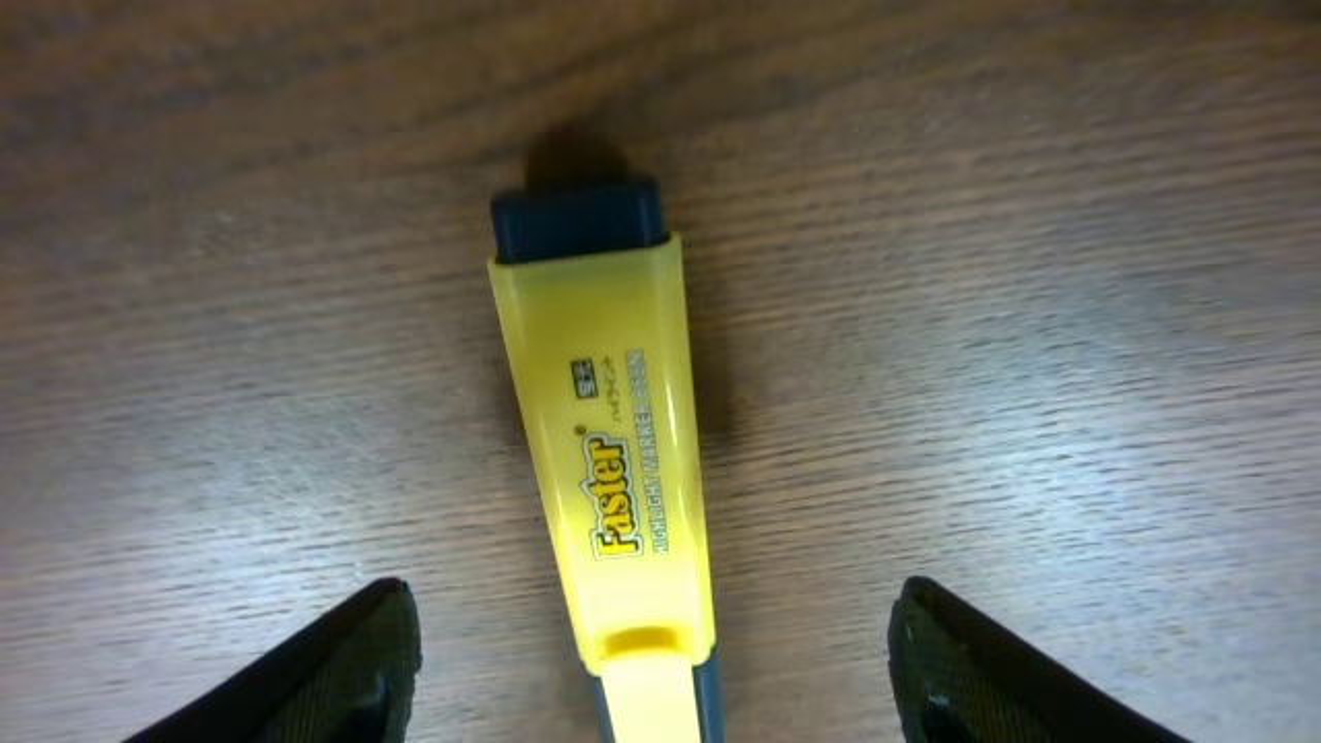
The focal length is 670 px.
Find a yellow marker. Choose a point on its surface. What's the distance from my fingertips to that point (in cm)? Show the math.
Where the fingertips would meet: at (655, 611), depth ≈ 9.5 cm
Yellow marker: at (589, 289), depth ≈ 8.6 cm
Ahead = object depth − fingertip depth = 8.6 − 9.5 = -0.9 cm
Right of the fingertips ≈ -0.8 cm
Down from the fingertips ≈ -4.4 cm
Total distance = √(ahead² + right² + down²) = √((-0.9)² + (-0.8)² + (-4.4)²) = 4.6 cm
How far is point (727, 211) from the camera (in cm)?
9.7
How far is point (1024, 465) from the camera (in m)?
0.118
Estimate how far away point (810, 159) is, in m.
0.094
